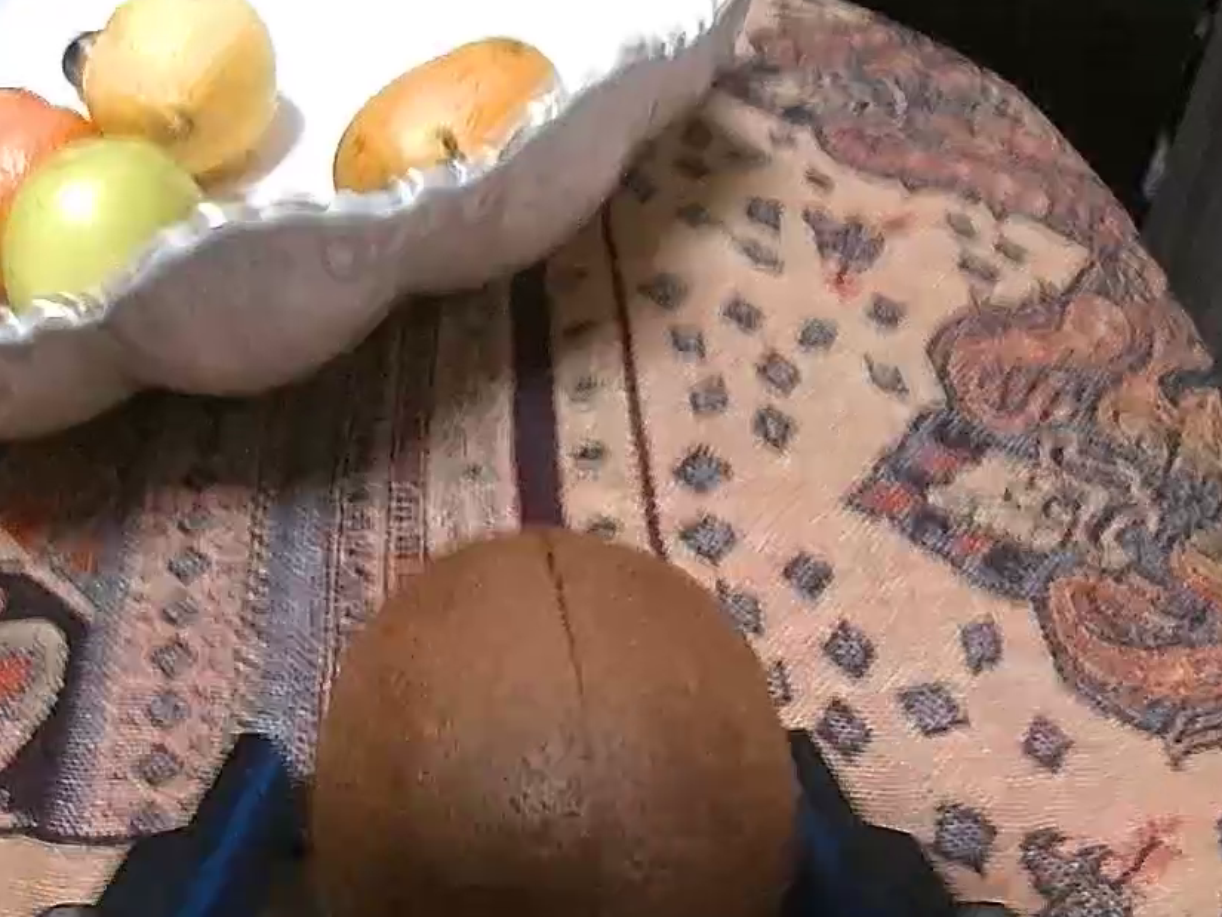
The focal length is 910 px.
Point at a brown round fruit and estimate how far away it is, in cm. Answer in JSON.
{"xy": [551, 799], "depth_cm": 8.3}
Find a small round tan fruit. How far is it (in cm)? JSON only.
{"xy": [470, 98], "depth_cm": 16.9}
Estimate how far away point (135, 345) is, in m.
0.12
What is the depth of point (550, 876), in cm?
8.1
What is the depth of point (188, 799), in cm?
13.3
